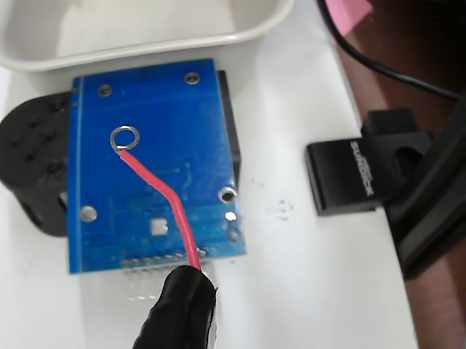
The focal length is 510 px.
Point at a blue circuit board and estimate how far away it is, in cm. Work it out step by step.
Pixel: (177, 115)
Opposite edges: (68, 177), (230, 155)
Span in the image = √((230 - 68)² + (177 - 155)²) = 163 px
True span ≈ 8.8 cm
Depth = focal length · true span / span in the image = 510 · 8.8 / 163 = 27.5 cm
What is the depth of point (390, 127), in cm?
36.6
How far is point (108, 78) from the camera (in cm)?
28.8
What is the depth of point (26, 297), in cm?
29.5
